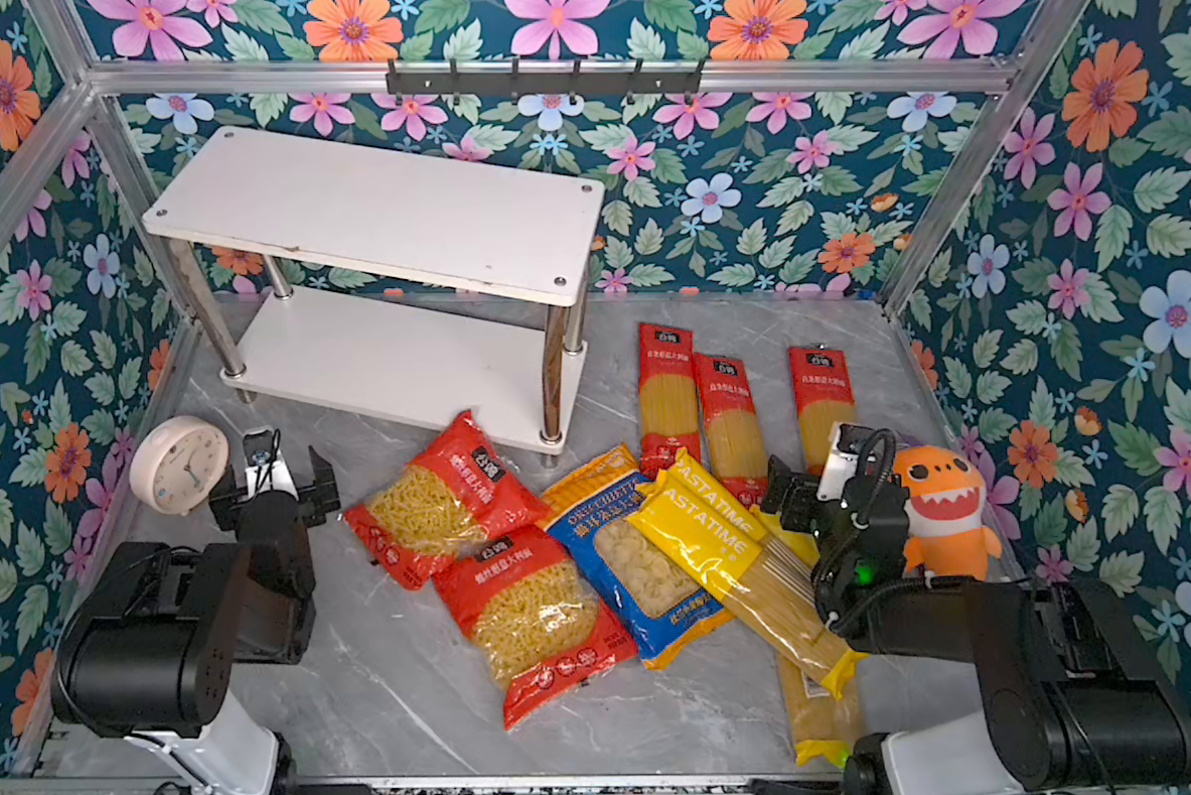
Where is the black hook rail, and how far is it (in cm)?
(455, 81), 93.9 cm
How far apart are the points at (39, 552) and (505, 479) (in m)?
0.579
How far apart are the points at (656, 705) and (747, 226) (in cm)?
72.1
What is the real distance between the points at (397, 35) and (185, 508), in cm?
66.5
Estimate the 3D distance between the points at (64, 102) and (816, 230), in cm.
107.4
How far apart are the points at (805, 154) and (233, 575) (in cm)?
94.2
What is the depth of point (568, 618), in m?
0.851
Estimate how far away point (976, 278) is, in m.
1.069
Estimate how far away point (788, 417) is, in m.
1.084
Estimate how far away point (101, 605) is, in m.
0.498
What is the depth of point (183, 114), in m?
1.009
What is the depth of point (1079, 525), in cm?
89.0
